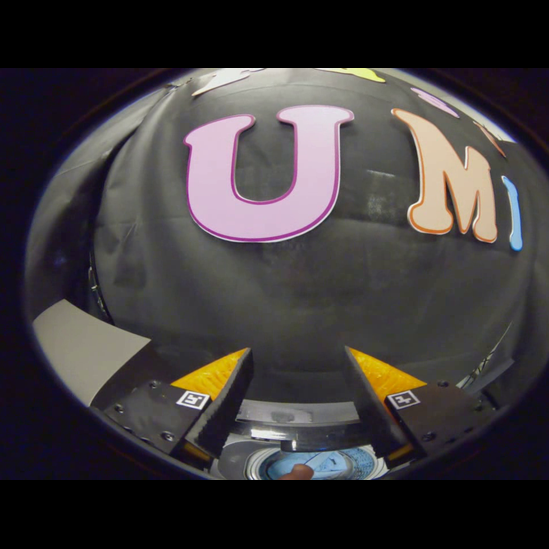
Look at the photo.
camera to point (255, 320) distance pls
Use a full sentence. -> Relative to the camera, point (255, 320) sits at a depth of 288 millimeters.
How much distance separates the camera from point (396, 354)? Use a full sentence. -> From where the picture was taken, point (396, 354) is about 271 millimeters away.
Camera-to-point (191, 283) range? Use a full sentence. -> The distance from the camera to point (191, 283) comes out to 286 millimeters.
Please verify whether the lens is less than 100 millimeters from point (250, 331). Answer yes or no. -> no
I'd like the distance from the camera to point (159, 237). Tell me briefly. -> Judging by eye, point (159, 237) is 274 millimeters from the camera.
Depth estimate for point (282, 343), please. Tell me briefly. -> The z-distance from the camera to point (282, 343) is 292 millimeters.
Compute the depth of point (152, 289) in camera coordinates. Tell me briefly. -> In camera coordinates, point (152, 289) has a depth of 305 millimeters.
